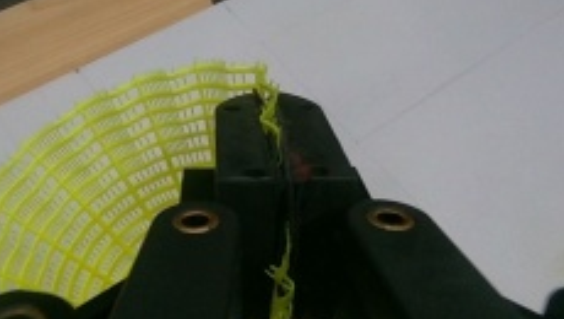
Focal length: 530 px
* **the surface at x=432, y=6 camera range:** 42.9 centimetres
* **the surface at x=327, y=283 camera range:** 8.9 centimetres
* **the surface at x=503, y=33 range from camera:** 42.4 centimetres
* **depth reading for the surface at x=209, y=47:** 37.6 centimetres
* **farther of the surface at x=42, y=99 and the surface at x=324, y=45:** the surface at x=324, y=45
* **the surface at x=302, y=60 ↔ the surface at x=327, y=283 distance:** 30.8 centimetres
